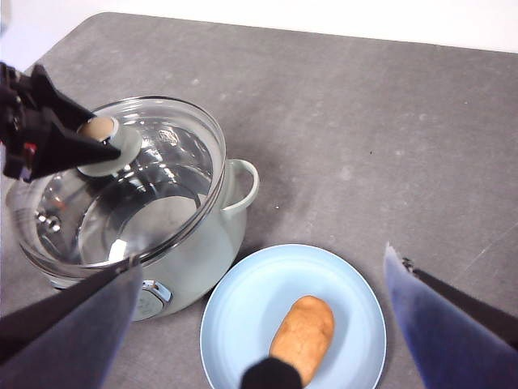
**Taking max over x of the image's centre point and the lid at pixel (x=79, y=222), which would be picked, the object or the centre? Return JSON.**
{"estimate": "the centre"}

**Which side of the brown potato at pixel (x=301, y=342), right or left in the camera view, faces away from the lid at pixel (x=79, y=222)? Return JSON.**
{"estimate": "right"}

